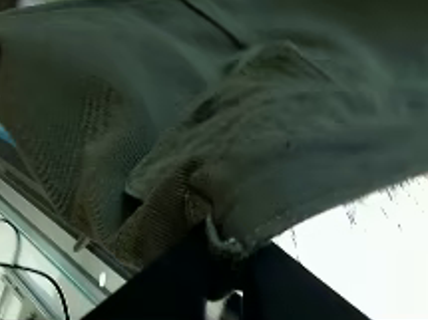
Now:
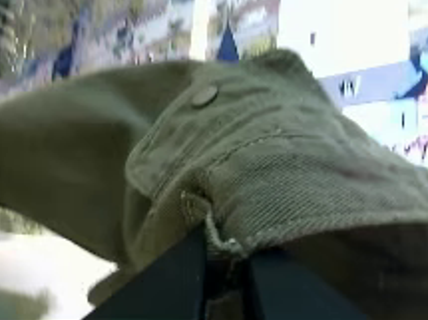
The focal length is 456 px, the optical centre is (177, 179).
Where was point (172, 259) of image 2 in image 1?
on the gripper
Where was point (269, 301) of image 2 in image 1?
on the gripper
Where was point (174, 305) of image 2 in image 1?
on the gripper
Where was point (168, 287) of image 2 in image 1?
on the gripper
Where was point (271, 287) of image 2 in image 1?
on the gripper
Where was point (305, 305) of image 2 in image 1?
on the gripper
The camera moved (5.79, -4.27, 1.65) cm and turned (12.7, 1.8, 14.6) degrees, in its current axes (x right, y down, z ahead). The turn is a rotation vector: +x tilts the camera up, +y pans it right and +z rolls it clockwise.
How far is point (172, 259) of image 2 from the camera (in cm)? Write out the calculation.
Match in image 1: it moves with the camera, so can't triangulate
Depth by eye ≈ 13.0 cm
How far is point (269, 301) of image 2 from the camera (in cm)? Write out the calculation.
Match in image 1: it moves with the camera, so can't triangulate
Depth by eye ≈ 11.0 cm
